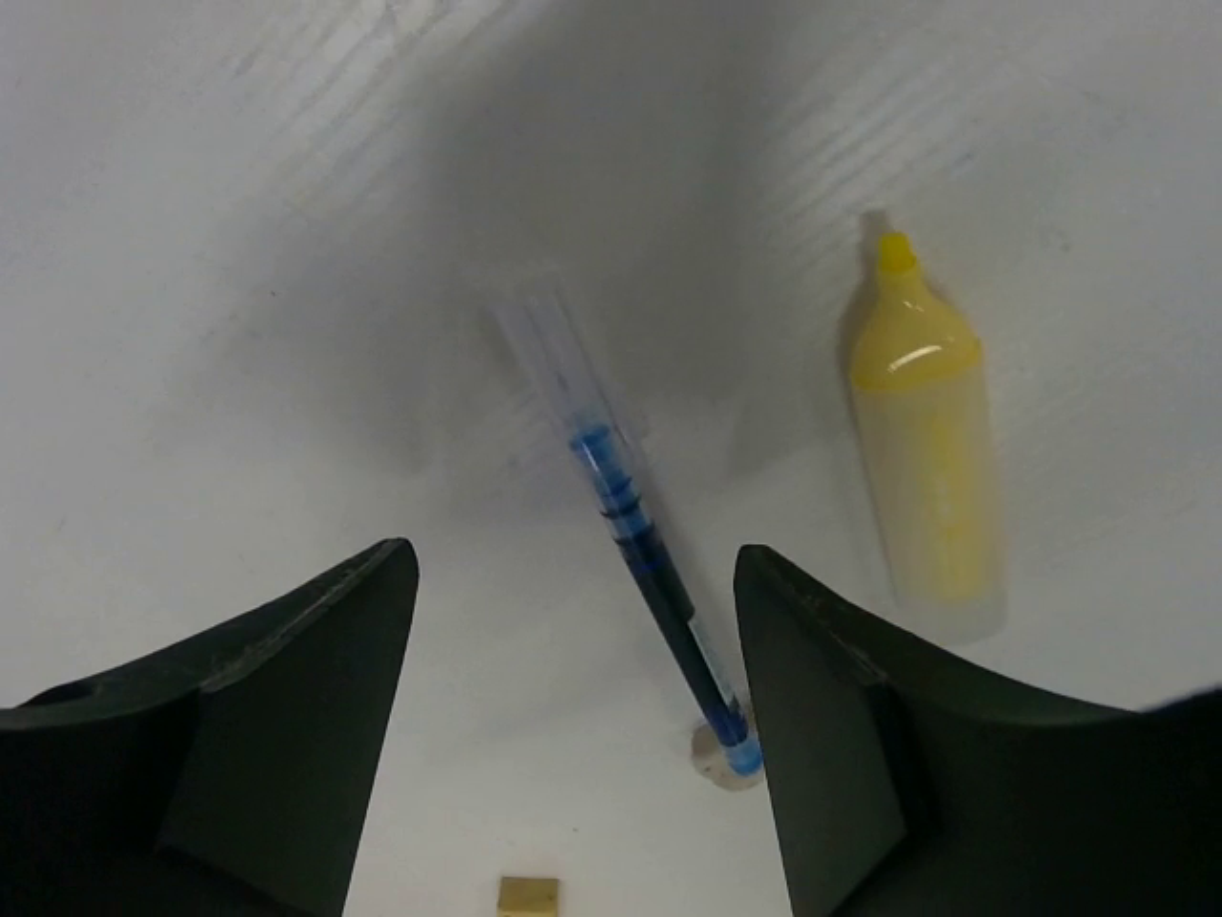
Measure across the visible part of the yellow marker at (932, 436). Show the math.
Physical size ≈ 2.6 cm
Edge pixels: (862, 444), (987, 430)
Size in the image = √((987 - 862)² + (444 - 430)²) = 126 px
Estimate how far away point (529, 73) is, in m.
0.117
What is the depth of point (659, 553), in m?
0.173
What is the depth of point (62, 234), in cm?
13.4
